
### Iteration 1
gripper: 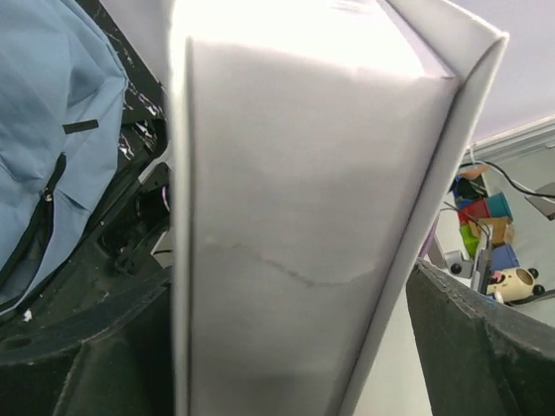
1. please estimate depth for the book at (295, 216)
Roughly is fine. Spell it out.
seven centimetres
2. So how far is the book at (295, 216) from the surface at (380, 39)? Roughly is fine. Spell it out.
three centimetres
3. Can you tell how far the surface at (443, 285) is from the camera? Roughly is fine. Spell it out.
eleven centimetres

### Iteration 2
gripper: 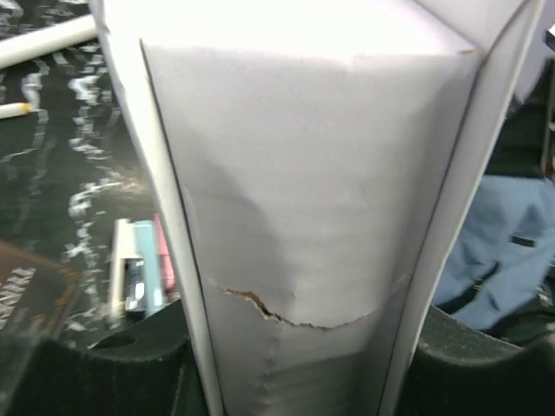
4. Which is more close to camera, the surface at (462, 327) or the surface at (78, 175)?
the surface at (462, 327)
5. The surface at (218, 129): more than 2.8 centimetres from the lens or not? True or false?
true

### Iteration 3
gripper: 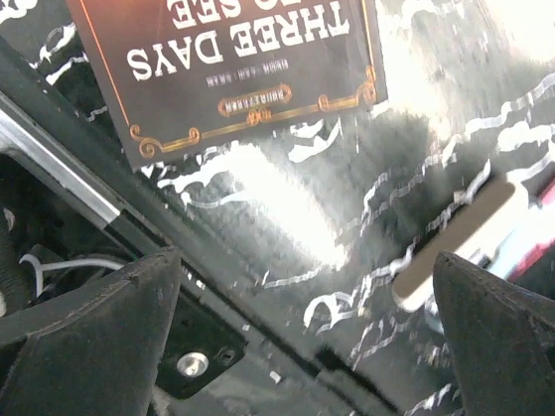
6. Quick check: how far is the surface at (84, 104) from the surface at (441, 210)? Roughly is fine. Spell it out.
twenty-two centimetres
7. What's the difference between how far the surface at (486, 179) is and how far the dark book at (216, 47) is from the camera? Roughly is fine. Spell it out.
five centimetres
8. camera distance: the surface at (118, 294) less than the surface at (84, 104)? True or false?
true
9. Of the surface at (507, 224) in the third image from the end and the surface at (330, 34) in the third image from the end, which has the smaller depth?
the surface at (330, 34) in the third image from the end
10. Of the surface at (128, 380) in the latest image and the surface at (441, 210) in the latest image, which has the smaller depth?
the surface at (128, 380) in the latest image

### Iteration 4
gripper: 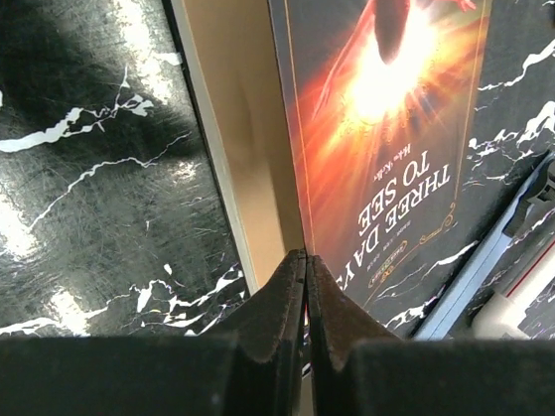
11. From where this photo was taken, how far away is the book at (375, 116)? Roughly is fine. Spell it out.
eighteen centimetres
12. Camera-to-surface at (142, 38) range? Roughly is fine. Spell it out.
thirteen centimetres
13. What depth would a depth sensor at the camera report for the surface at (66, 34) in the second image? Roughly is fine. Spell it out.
fifty-two centimetres
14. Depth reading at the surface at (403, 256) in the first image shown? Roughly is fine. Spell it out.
eight centimetres
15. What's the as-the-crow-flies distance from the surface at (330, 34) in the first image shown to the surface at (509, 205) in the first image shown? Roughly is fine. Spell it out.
three hundred ninety-eight centimetres
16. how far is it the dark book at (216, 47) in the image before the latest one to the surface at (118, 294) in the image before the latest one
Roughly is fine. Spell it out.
fifteen centimetres
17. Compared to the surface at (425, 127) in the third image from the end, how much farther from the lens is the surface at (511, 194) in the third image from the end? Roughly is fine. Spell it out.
forty-seven centimetres
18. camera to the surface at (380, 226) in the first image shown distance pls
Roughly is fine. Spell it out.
seven centimetres
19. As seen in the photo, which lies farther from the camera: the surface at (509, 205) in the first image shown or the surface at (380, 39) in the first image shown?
the surface at (509, 205) in the first image shown
